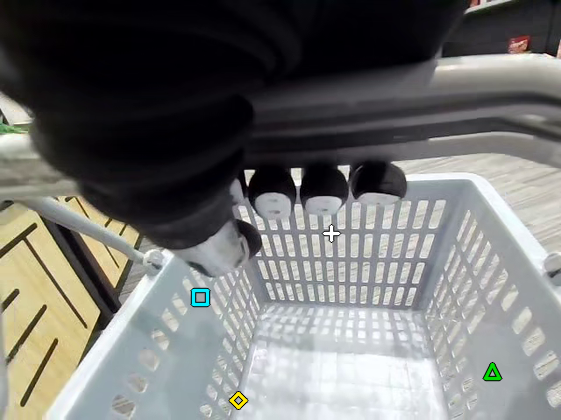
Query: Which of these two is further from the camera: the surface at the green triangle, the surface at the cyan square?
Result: surface at the cyan square
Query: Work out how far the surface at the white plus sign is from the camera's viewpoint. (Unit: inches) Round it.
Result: 12
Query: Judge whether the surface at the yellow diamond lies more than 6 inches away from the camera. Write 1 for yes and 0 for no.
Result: 1
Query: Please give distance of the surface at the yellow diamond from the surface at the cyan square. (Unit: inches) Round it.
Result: 6
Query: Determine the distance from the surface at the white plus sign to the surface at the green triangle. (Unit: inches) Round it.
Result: 7
